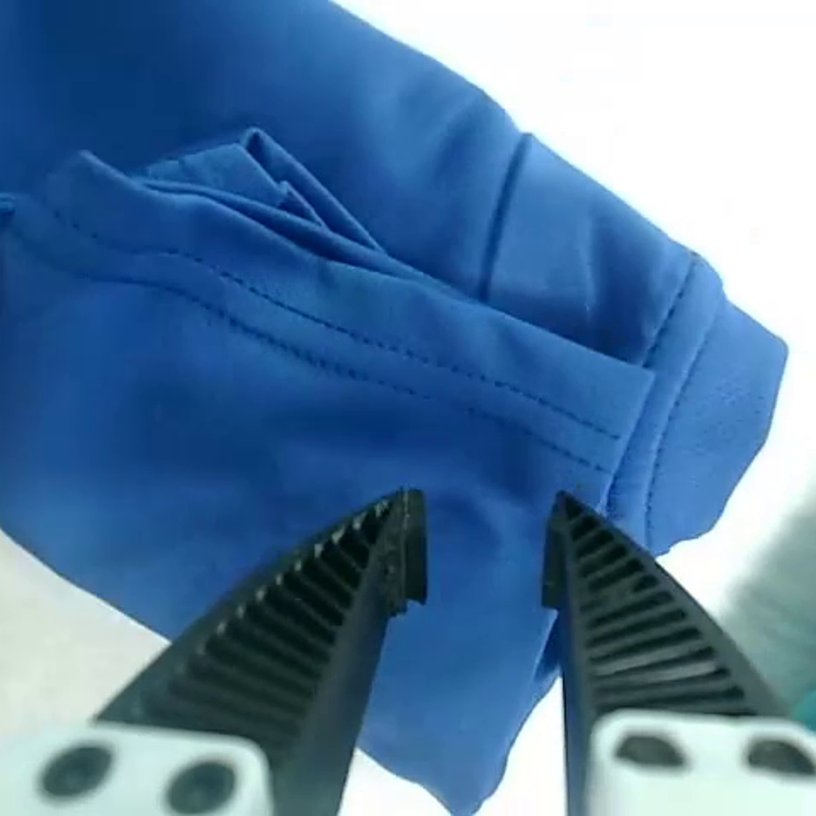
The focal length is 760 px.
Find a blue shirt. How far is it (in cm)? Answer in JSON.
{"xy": [249, 376], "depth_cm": 13.2}
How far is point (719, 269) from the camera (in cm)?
16.4
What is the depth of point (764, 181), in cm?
16.4
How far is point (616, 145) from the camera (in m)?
0.159
